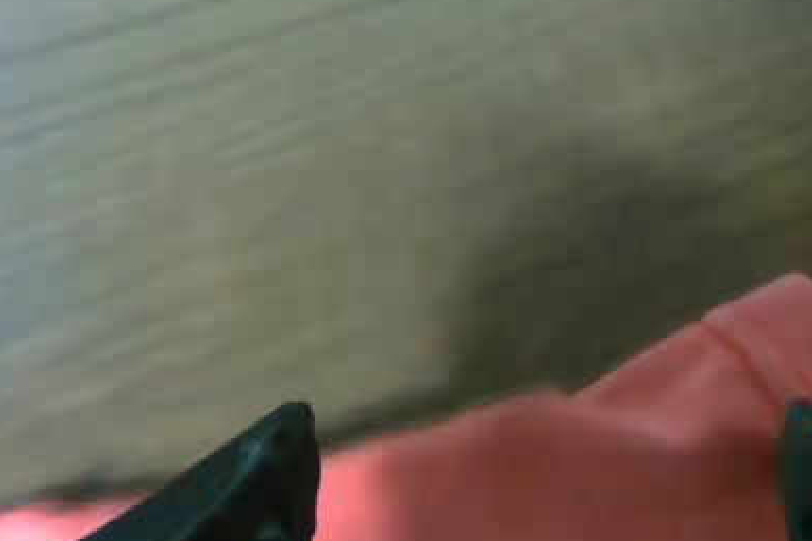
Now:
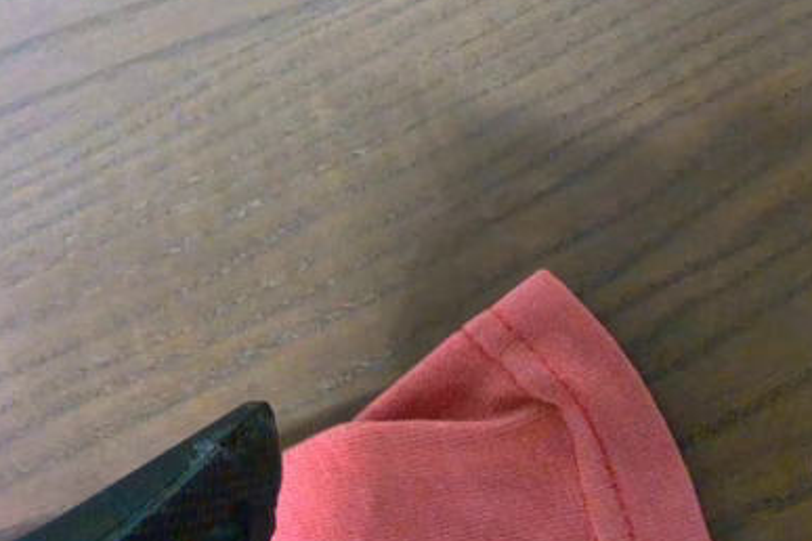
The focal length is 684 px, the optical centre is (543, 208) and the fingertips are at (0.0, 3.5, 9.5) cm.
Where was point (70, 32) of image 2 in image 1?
out of view
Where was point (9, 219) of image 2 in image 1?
[214, 152]
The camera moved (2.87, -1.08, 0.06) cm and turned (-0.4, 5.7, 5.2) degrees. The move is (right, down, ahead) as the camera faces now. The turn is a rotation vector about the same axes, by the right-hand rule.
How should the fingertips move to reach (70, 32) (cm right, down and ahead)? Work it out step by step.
Match in image 1: out of view, so can't triangulate
Depth by eye ≈ 17.5 cm
Right of the camera ≈ -12.3 cm
Down from the camera ≈ -4.6 cm
From the fingertips = (right, down, depth) − fingertips = (-12.3, -4.6, 17.5) − (0.0, 3.5, 9.5) = (-12.3, -8.1, 8.0) cm
Between the fingers? no
